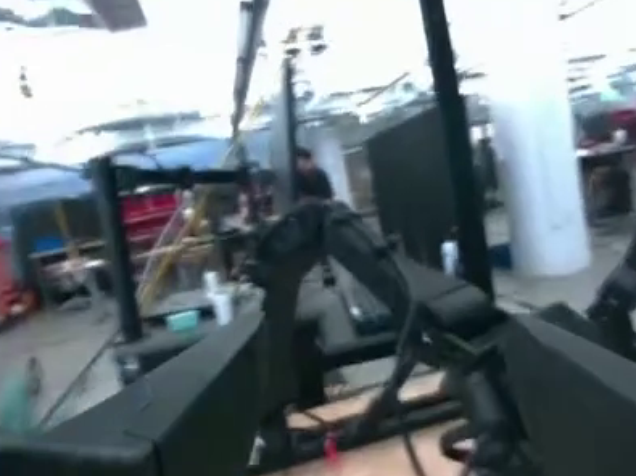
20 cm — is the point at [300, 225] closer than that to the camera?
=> no
